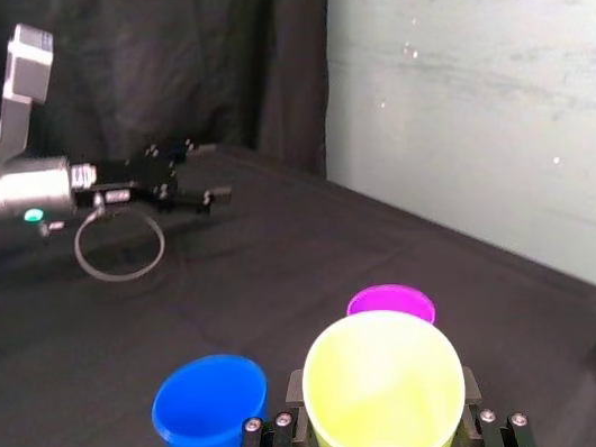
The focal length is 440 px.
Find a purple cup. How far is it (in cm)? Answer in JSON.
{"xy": [402, 299], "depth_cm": 35.2}
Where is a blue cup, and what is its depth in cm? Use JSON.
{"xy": [205, 403], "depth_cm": 28.8}
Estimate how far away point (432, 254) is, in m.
0.55
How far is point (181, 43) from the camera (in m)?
0.81
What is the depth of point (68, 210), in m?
0.43
